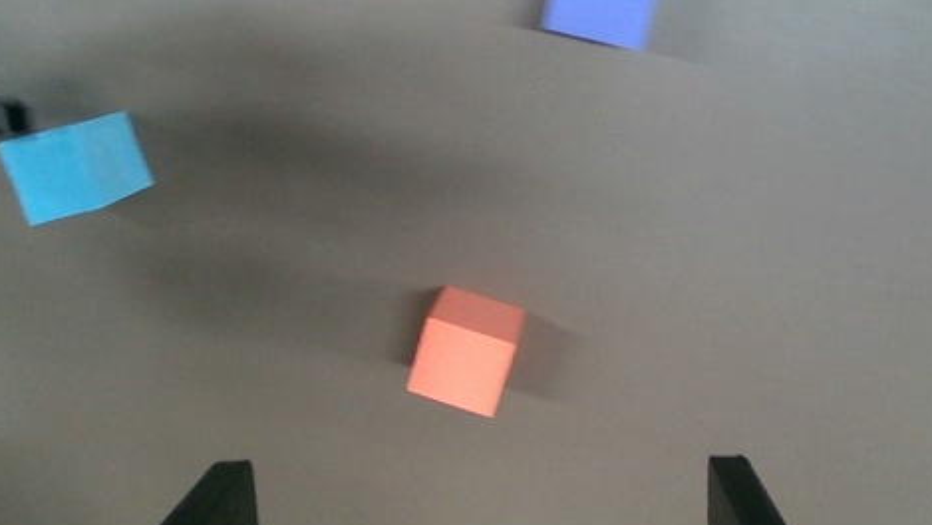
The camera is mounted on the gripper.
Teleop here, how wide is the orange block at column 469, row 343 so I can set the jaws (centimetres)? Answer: About 6.2cm, judging by the image.
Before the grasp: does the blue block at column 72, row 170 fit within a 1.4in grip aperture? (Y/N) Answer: N
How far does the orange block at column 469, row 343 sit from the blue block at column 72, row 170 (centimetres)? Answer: I'd say 29.1cm.
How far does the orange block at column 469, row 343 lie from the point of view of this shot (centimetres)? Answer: The camera is 52.0cm from the orange block at column 469, row 343.
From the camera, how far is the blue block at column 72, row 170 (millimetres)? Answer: Around 513mm.
